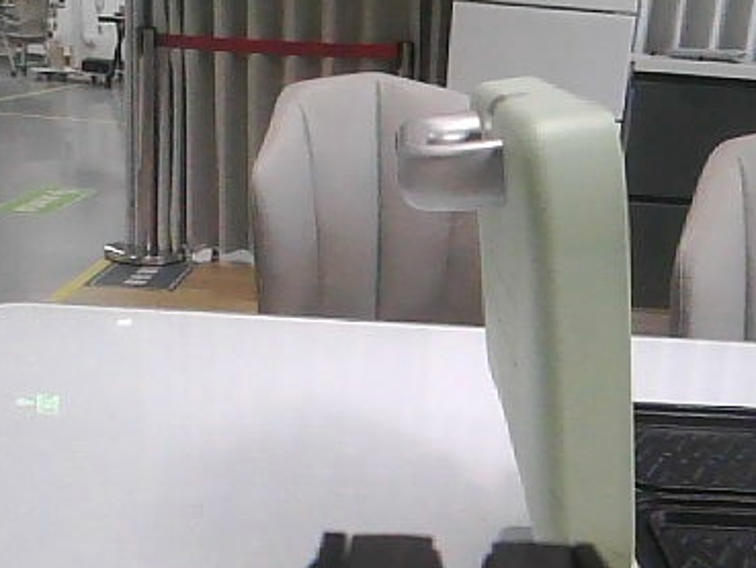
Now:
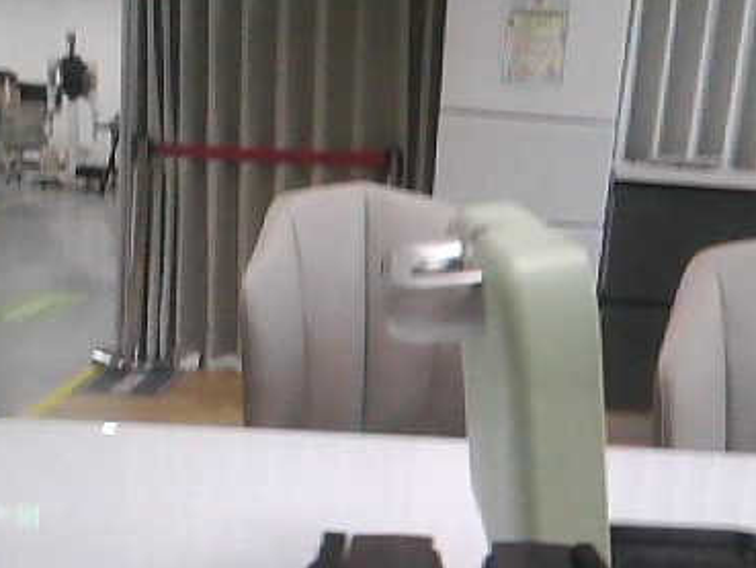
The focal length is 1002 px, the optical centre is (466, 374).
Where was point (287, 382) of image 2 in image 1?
[300, 272]
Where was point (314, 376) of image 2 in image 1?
[327, 267]
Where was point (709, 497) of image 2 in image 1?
[728, 383]
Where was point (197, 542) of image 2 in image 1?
[214, 421]
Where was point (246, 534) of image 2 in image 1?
[263, 414]
